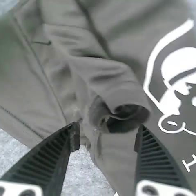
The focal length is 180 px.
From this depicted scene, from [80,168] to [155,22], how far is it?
7.23 inches

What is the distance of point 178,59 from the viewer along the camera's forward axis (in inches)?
6.89

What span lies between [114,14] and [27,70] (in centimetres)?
9.7

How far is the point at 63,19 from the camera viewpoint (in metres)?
0.159

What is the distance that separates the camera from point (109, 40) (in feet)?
0.552

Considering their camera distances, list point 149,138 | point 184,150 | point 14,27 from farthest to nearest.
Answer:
point 184,150, point 14,27, point 149,138

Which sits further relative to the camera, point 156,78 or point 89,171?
point 89,171

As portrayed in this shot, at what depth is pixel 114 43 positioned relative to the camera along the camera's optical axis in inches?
6.67

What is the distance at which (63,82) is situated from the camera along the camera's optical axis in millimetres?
187

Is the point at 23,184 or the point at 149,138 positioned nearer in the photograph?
the point at 23,184

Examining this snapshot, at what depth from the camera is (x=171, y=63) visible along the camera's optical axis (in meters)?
0.176

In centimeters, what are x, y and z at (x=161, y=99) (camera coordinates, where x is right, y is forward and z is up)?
(6.5, 19.2, -0.2)

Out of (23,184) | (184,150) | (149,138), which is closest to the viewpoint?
(23,184)

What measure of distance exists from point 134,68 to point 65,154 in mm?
107

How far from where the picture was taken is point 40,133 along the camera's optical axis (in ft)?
0.689

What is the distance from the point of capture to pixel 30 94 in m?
0.191

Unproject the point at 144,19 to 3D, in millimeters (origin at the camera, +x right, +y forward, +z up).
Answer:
(40, 162, 68)

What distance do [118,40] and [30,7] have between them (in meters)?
0.083

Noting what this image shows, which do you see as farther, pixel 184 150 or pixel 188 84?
pixel 184 150

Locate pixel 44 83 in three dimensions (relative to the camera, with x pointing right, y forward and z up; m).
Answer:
(-0.055, 0.187, 0.015)

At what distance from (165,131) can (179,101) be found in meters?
0.038

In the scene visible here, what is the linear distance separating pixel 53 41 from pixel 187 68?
129 mm

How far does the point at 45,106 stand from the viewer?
0.197m
